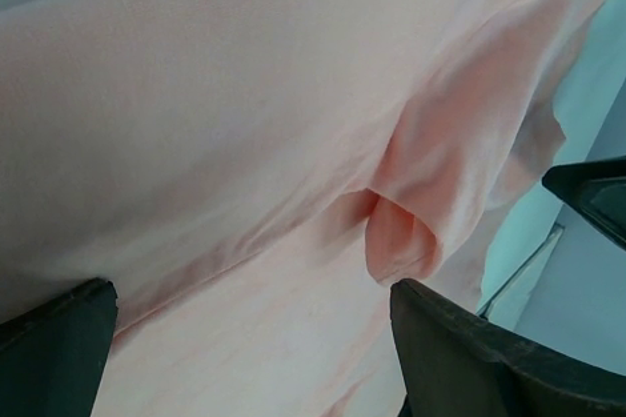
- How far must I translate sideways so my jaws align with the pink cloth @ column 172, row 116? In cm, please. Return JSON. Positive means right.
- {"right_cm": -1.7}
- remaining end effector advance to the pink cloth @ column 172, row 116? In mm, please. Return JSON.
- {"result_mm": 18}
